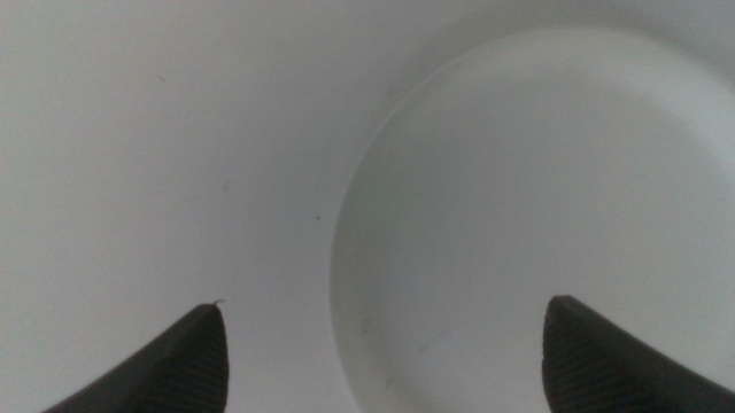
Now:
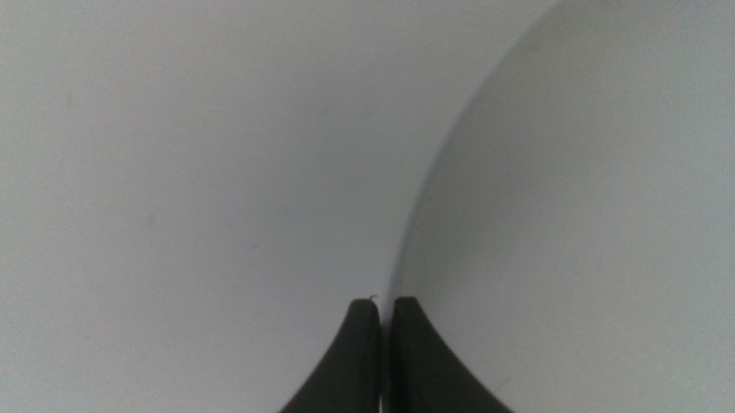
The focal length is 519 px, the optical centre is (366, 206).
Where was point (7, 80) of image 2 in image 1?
[110, 70]
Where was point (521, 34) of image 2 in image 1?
[545, 46]
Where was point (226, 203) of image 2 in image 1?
[280, 182]
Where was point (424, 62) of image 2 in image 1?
[457, 67]
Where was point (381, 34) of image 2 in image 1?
[421, 43]
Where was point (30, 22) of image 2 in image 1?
[134, 24]
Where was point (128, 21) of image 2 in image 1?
[212, 26]
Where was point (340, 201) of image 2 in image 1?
[379, 185]
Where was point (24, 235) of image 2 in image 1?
[109, 200]
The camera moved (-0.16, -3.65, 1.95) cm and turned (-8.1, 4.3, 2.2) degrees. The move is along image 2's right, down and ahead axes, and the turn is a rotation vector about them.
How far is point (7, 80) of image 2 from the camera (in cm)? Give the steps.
Match in image 1: (110, 70)
Lens distortion: small
Without the rotation = (110, 70) rotated by (8.1, -4.3, -2.2) degrees = (38, -8)
Parallax in y = -8 − 80 = -88 px
Pixels from centre = -8 − 206 = -214 px
Depth = (focal length × move down − pixels from centre × move ahead) / parallax = (519 × (-3.65) − (-214) × 1.95) / (-88) = (-1894.35 − (-417.3)) / (-88) = -1477.05 / (-88) = 16.8 cm
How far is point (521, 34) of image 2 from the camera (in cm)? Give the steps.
Match in image 1: (545, 46)
Lens distortion: small
Without the rotation = (545, 46) rotated by (8.1, -4.3, -2.2) degrees = (503, -40)
Parallax in y = -40 − 34 = -74 px
Pixels from centre = -40 − 206 = -246 px
Depth = (focal length × move down − pixels from centre × move ahead) / parallax = (519 × (-3.65) − (-246) × 1.95) / (-74) = (-1894.35 − (-479.7)) / (-74) = -1414.65 / (-74) = 19.1 cm
